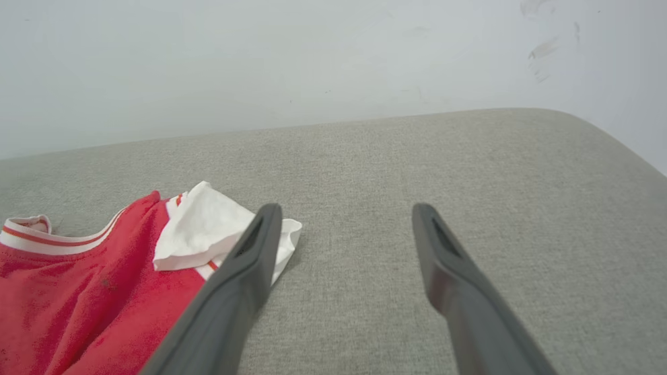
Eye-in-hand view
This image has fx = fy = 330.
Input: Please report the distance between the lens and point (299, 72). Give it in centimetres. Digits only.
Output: 56.7
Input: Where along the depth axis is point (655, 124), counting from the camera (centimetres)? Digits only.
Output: 59.6
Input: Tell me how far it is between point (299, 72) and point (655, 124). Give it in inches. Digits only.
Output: 27.0
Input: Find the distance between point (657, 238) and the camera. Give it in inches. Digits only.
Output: 8.7
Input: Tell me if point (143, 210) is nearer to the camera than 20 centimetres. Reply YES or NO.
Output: NO
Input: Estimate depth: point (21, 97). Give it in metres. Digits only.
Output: 0.609
